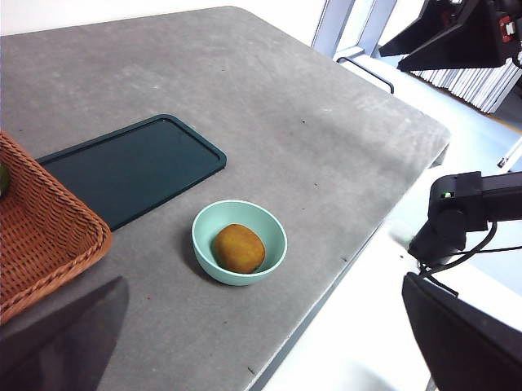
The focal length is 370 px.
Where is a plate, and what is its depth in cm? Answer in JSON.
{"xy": [134, 168], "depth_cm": 56.6}
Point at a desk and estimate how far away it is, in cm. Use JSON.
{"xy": [325, 147], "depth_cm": 75.2}
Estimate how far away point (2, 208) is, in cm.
45.0
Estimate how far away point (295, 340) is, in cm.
44.7
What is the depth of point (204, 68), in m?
0.847
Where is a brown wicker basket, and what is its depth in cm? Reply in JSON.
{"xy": [42, 227], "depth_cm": 44.4}
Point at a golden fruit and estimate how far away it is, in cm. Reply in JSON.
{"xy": [238, 248], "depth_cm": 45.9}
